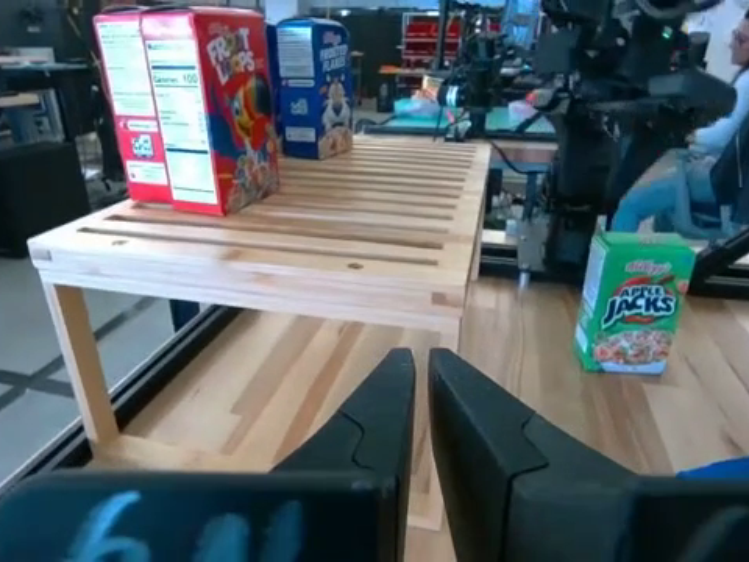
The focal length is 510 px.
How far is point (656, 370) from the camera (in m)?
0.46
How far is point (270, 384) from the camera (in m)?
0.45
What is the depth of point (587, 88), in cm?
42.8
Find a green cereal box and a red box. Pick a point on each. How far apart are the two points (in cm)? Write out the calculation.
Green cereal box: pixel (642, 264), depth ≈ 42.0 cm
Red box: pixel (208, 47), depth ≈ 29.2 cm
Difference across the image ≈ 34.1 cm
Depth difference = 42.0 - 29.2 = 12.8 cm
Distance = √(difference across the image² + depth difference²) = √(34.1² + 12.8²) = 36.4 cm
